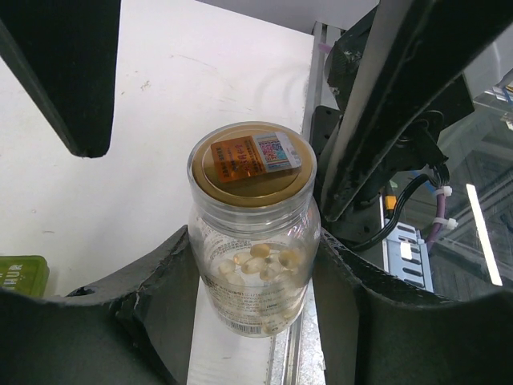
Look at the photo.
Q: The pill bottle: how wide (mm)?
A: 51
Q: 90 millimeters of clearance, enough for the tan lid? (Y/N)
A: Y.
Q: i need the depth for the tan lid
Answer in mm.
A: 96
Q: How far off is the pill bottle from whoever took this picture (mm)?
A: 99
